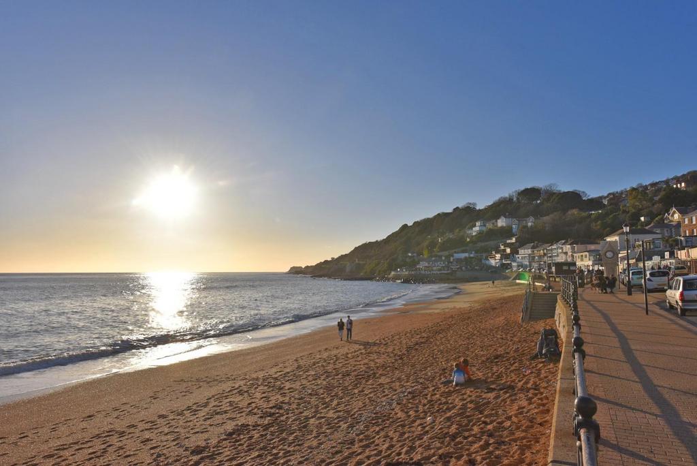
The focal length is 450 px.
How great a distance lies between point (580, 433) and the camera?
286cm

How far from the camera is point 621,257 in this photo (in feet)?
194

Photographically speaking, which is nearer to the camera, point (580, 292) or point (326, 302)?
point (580, 292)

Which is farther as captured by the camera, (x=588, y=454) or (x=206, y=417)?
(x=206, y=417)

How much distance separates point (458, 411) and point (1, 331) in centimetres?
3762

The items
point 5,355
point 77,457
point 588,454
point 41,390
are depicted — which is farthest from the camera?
point 5,355

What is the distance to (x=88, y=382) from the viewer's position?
17.1 m

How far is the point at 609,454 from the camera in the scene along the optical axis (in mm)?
4684

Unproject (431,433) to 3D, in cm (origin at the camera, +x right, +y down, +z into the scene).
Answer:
(138, 334, 752)

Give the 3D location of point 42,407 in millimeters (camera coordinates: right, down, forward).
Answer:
(-9426, 5379, 13914)

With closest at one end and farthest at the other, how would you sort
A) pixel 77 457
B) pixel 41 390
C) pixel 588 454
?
pixel 588 454, pixel 77 457, pixel 41 390

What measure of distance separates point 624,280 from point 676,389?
30.6 metres

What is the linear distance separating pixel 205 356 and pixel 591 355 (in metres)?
17.7

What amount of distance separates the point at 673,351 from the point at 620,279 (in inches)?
1193

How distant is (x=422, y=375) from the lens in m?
12.5

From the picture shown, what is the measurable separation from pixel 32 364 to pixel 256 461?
18.6 metres

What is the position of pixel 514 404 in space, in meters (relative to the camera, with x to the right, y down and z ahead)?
(3.01, 3.11, 8.21)

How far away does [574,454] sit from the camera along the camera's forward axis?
482 cm

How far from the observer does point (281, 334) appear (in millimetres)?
29312

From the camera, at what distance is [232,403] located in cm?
1225

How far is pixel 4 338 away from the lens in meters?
29.7

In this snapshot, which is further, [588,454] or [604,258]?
[604,258]

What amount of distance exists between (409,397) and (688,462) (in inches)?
246
